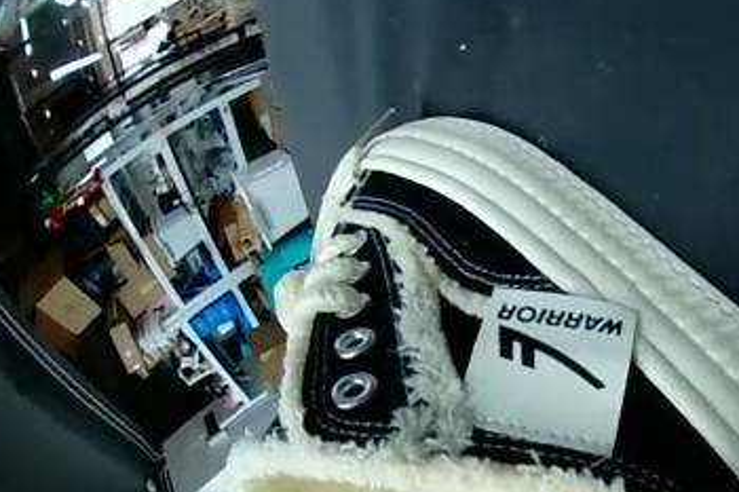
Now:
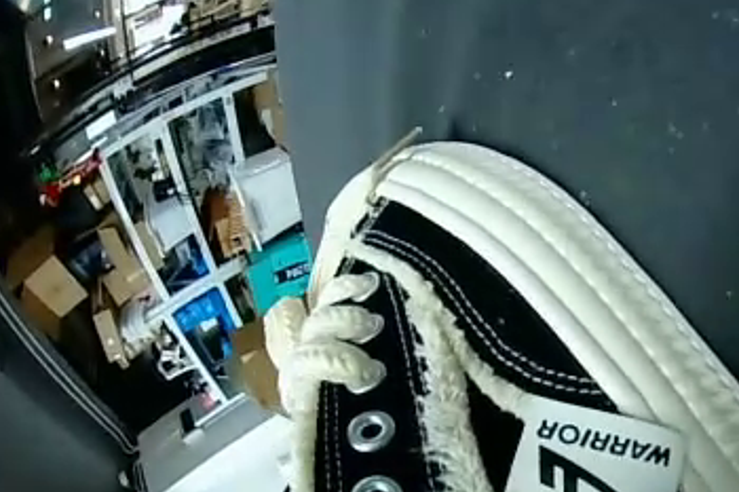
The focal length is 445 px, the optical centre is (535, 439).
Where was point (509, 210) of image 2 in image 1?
[473, 153]
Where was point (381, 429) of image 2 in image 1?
[362, 341]
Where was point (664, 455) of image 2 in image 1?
[616, 326]
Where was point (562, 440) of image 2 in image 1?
[520, 319]
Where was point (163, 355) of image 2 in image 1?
[182, 362]
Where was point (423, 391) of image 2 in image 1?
[399, 305]
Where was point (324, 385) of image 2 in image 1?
[317, 315]
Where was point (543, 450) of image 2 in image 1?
[503, 329]
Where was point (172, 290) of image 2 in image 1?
[186, 297]
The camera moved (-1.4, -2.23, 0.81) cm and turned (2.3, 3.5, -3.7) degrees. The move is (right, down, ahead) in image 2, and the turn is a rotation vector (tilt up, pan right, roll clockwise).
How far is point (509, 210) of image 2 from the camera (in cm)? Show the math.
Match in image 1: (473, 153)
Lens distortion: too large to triangulate
Depth by eye ~ 11.1 cm
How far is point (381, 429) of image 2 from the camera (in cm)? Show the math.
Match in image 1: (362, 341)
Lens distortion: too large to triangulate
Depth by eye ~ 9.7 cm
